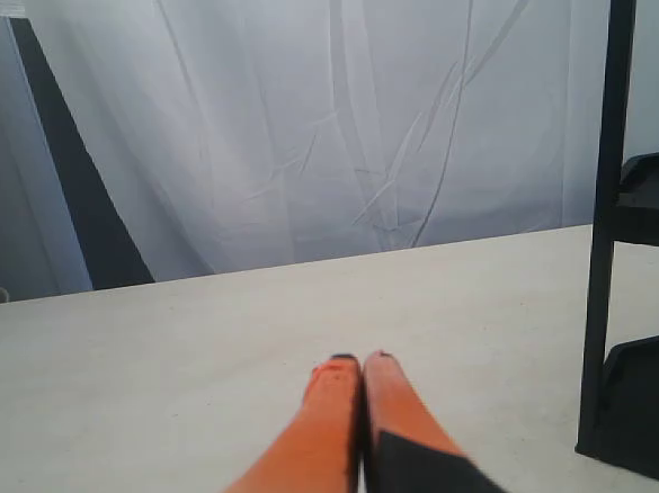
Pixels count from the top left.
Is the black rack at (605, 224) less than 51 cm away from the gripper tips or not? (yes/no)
yes
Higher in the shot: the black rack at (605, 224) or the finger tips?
the black rack at (605, 224)
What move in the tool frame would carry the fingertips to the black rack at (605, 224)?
14.0 cm to the right / 2.9 cm down / 20.1 cm forward
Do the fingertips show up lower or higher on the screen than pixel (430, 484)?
higher
